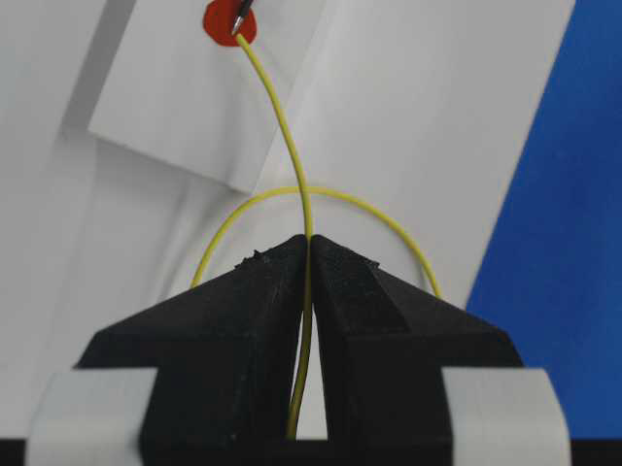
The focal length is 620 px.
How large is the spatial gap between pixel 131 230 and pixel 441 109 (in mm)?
119

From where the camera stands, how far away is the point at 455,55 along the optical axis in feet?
0.741

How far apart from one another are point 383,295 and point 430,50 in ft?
0.483

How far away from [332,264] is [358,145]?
0.334 feet

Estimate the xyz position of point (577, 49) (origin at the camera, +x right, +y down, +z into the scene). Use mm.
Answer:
(107, -69, 237)

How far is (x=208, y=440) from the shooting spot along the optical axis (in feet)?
0.204

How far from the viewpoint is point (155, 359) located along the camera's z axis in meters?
0.072

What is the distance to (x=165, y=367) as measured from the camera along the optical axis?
0.071m

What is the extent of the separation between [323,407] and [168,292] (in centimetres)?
7.1

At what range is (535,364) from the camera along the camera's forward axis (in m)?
0.241

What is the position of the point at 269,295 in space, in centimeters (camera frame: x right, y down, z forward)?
(-0.5, 1.1, 9.9)

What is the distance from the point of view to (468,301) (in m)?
0.236

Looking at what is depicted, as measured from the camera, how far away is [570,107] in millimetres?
238

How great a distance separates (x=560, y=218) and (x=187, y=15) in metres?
0.158

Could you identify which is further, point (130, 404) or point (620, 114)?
point (620, 114)

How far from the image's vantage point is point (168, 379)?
0.228ft

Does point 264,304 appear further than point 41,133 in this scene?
No

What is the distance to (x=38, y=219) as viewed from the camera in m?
0.205

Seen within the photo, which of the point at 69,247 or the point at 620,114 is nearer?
the point at 69,247

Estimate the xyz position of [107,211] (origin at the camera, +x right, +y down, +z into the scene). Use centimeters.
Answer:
(-6.5, -0.6, 20.8)

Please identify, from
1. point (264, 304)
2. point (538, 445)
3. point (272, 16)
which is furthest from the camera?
point (272, 16)

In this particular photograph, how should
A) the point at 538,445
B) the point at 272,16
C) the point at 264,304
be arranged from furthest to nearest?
the point at 272,16 > the point at 264,304 > the point at 538,445

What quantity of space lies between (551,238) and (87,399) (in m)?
0.212
